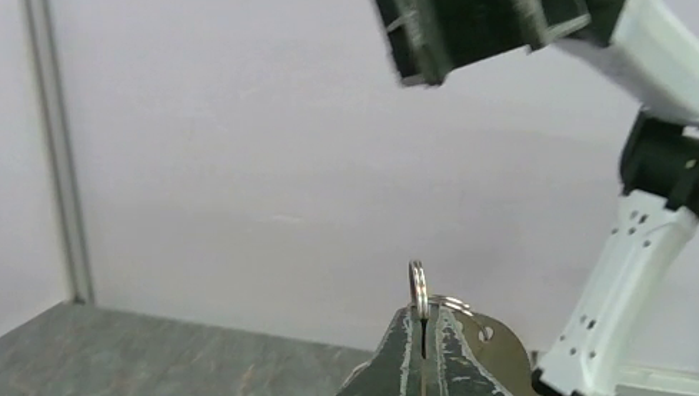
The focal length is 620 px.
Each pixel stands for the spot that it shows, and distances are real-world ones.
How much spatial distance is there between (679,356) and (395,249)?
427 mm

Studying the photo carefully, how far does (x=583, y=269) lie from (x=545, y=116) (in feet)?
0.705

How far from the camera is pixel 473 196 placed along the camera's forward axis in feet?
2.698

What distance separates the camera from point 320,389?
79.1 centimetres

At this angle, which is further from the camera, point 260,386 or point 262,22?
point 262,22

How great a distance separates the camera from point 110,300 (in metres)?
1.068

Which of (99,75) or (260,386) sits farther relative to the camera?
(99,75)

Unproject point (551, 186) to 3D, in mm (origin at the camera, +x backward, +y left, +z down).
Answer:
(-786, -264, -15)

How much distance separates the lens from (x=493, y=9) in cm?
24.9

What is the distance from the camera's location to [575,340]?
1.717 ft

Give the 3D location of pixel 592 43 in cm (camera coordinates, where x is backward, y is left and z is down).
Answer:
(-38.1, -15.4, -9.8)

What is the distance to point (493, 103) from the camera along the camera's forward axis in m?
0.780

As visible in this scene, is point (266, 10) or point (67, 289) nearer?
point (266, 10)

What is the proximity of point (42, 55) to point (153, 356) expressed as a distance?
1.497ft

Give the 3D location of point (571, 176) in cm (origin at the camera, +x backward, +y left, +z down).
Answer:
(-77.3, -28.7, -2.8)

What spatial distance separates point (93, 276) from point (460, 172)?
0.636 metres

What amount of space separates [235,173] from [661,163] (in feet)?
1.976

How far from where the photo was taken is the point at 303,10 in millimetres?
828

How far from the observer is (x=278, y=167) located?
0.902 meters

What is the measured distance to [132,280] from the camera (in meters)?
1.042

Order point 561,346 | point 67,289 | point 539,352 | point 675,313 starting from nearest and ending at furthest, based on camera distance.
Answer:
point 561,346 → point 675,313 → point 539,352 → point 67,289

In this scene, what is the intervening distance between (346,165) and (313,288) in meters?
0.201

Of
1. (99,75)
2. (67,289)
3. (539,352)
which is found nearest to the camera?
(539,352)
